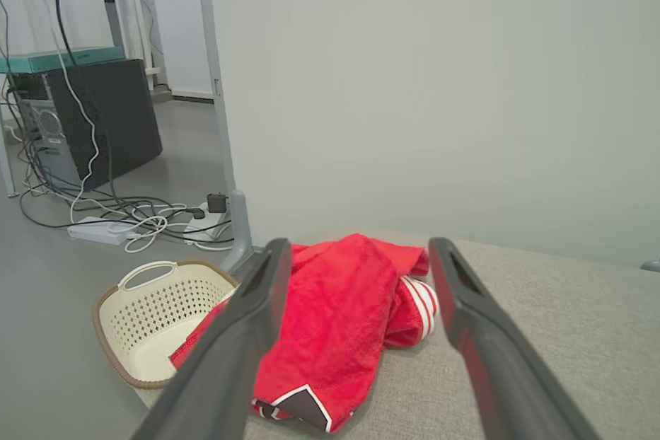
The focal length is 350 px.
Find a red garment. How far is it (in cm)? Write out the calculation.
Position in the image: (362, 308)
Edge pixels: (323, 428), (376, 240)
Span in pixels = √((376 − 323)² + (428 − 240)²) = 195 px
Real span ≈ 14.9 cm
Depth = focal length × real span / span in pixels = 350 × 14.9 / 195 = 26.7 cm
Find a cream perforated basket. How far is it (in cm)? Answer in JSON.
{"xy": [148, 313], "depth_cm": 74.8}
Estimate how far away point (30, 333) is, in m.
0.780
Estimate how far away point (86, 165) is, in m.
1.390
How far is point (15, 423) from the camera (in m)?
0.600
